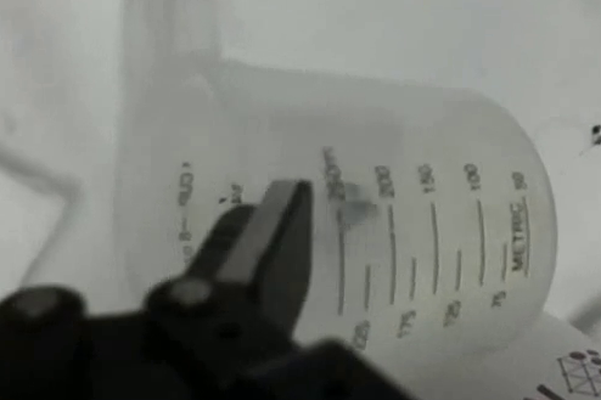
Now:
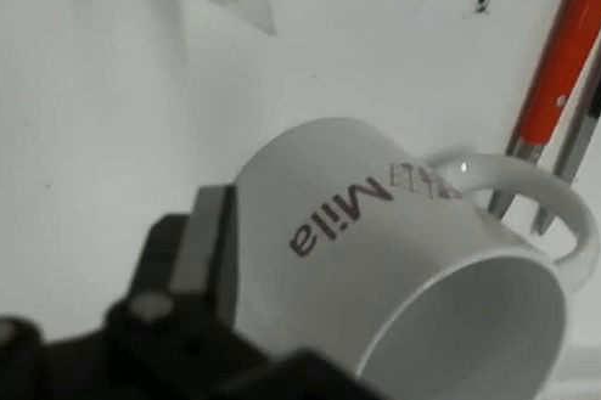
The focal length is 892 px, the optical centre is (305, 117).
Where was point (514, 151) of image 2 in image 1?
out of view
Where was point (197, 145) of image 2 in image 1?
hidden
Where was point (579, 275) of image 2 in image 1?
out of view
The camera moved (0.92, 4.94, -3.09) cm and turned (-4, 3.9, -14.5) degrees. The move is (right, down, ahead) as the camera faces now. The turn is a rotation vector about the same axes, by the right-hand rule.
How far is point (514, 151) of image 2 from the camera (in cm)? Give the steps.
Match in image 1: out of view, so can't triangulate
Depth by eye: about 37.3 cm
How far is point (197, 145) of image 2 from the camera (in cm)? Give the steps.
Match in image 1: hidden, so can't triangulate
Depth by eye: about 30.4 cm
